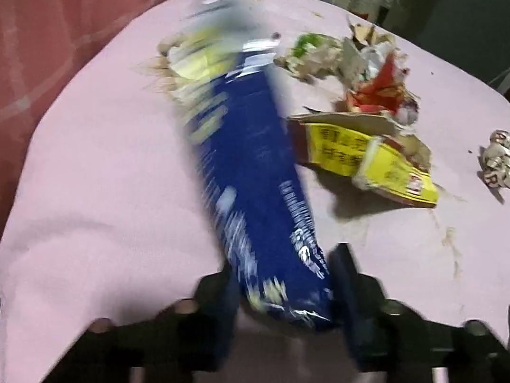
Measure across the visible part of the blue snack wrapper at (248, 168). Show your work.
Physical size: about 3.9 cm
Endpoints: (203, 180), (293, 158)
Apparent size = sqrt((293 - 203)^2 + (180 - 158)^2) = 93 px
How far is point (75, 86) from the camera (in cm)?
15.5
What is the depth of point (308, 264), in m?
0.101
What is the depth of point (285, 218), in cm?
10.8
